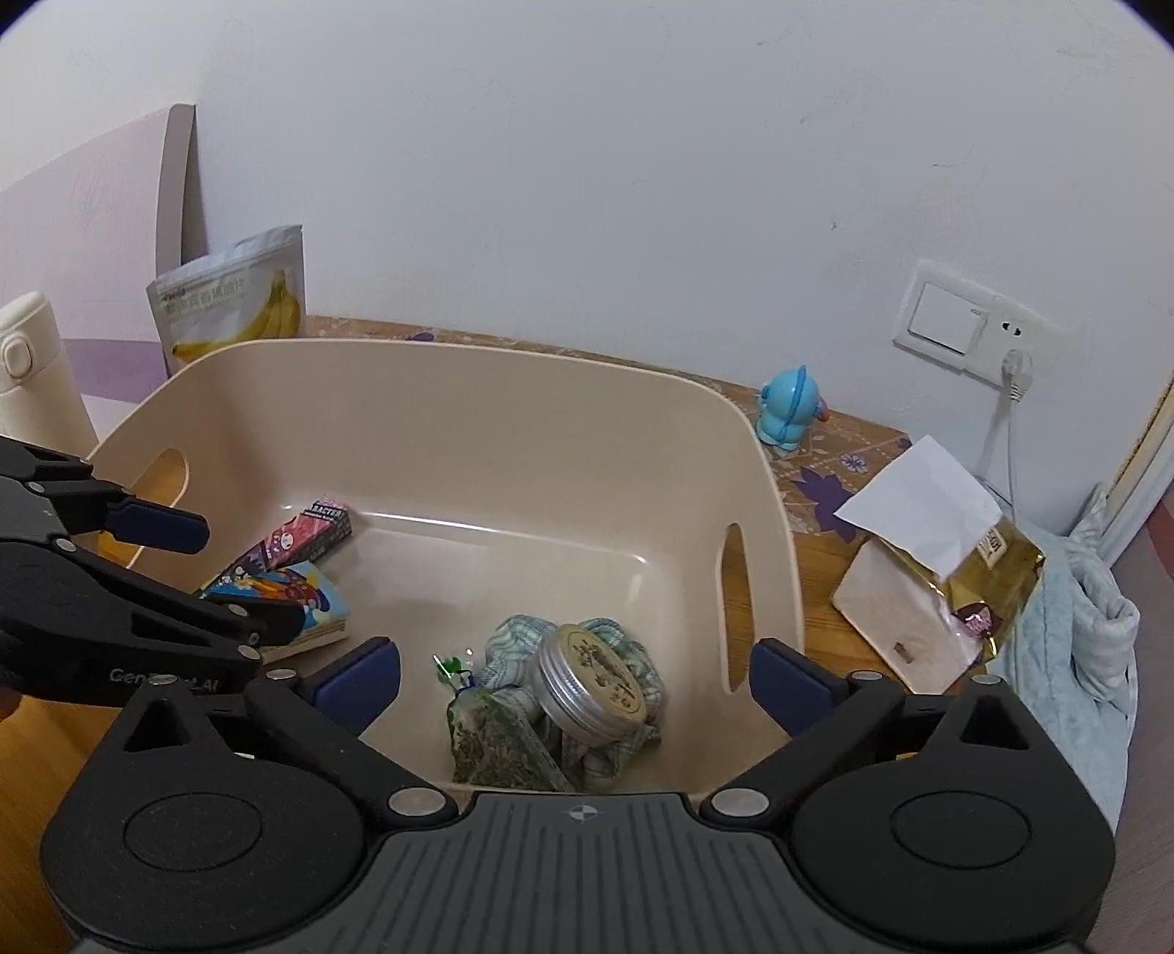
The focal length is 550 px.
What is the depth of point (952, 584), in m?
0.249
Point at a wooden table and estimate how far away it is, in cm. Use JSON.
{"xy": [822, 588], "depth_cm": 32.9}
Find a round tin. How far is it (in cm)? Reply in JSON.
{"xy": [591, 690], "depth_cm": 20.0}
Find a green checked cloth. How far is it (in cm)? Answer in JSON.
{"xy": [513, 646], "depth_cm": 24.7}
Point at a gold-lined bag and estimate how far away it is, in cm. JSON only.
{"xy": [1005, 577], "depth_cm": 25.8}
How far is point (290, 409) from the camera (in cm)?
28.3
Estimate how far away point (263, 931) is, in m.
0.032
